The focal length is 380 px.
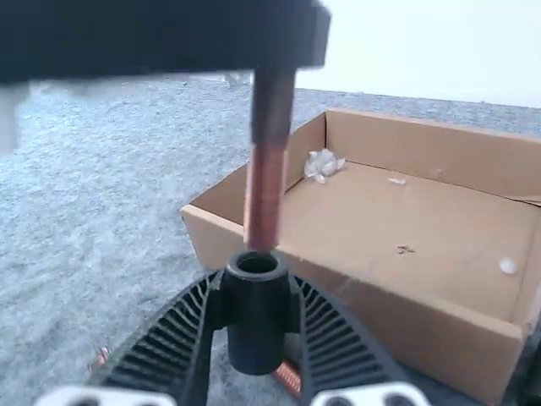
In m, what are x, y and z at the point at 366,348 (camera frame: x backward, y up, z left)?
(-0.088, -0.034, -0.023)

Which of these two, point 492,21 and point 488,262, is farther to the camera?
point 492,21

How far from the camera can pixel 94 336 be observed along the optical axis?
0.19m

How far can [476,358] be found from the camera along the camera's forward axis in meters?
0.13

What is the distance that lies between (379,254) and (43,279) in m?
0.20

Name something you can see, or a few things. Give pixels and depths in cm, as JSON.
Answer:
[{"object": "black sleeve", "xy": [254, 326], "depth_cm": 11.1}]

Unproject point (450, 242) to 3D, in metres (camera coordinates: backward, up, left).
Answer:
(-0.216, -0.024, -0.103)

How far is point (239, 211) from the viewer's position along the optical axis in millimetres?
232

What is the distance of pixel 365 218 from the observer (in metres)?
0.24

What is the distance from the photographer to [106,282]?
22.2 centimetres

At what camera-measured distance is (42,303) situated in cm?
21.6

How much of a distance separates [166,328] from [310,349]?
3.5 cm

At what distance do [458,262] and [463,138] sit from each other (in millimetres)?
84

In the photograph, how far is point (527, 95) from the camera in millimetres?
342

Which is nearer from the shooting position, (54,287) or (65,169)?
(54,287)

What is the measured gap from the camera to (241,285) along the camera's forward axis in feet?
0.35

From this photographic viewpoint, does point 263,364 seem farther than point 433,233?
No

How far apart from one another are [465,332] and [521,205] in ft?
0.46
